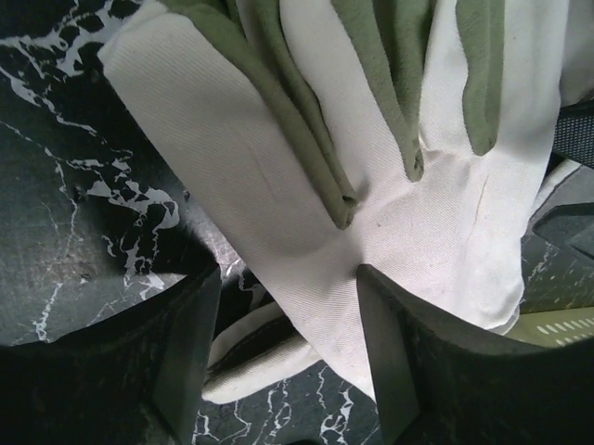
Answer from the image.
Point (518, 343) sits 2.7 in from the camera.
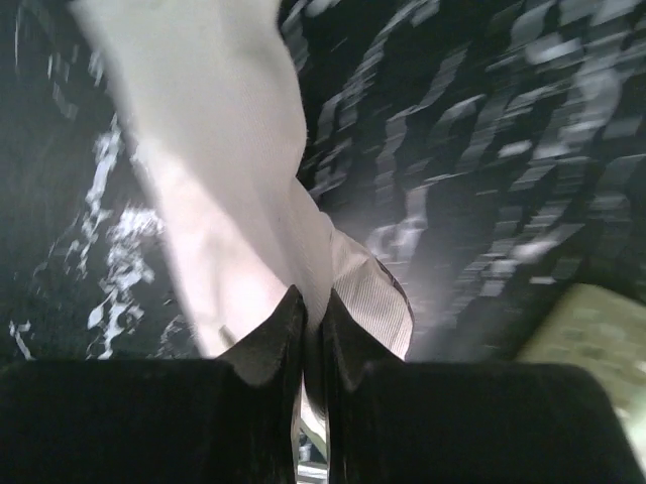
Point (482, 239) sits 9.2 in from the camera.
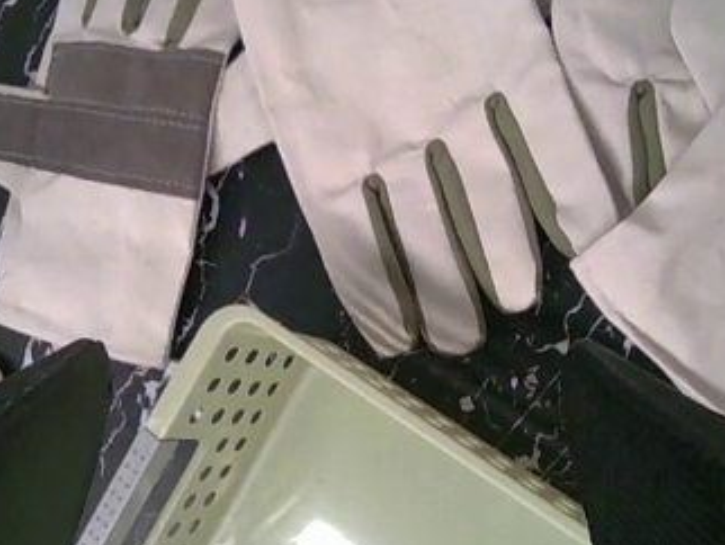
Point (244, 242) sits 17.5 in from the camera.
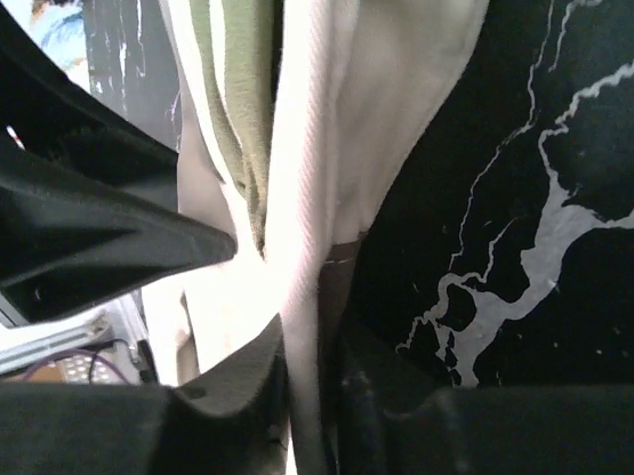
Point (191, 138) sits 7.2 in from the camera.
